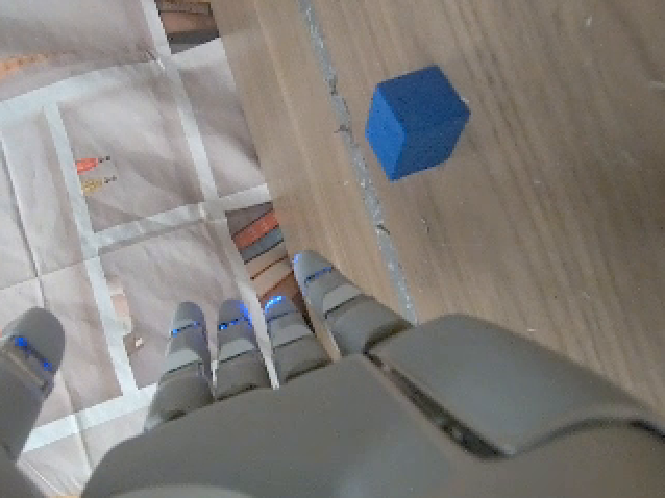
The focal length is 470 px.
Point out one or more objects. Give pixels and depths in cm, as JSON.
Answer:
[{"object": "cube", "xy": [417, 117], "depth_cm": 18.1}]

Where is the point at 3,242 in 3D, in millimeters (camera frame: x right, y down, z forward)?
(-354, -8, 439)

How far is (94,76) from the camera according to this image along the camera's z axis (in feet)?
1.649

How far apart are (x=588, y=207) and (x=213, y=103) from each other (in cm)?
46.4

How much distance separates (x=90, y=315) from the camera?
1.439 feet

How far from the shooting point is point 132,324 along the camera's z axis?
446 mm

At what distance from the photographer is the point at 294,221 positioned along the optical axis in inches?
17.84

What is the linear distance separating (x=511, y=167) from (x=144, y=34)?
0.499m

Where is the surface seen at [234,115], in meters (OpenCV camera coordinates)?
(-0.117, -0.142, 0.542)

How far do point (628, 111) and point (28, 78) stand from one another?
563mm

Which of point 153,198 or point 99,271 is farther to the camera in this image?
point 153,198

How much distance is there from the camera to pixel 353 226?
0.318 m

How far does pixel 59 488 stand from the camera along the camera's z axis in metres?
0.400

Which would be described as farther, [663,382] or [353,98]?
[353,98]

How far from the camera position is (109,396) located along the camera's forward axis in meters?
0.426

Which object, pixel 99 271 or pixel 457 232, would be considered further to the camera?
pixel 99 271

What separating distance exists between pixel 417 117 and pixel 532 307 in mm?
73

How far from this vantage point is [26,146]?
471mm
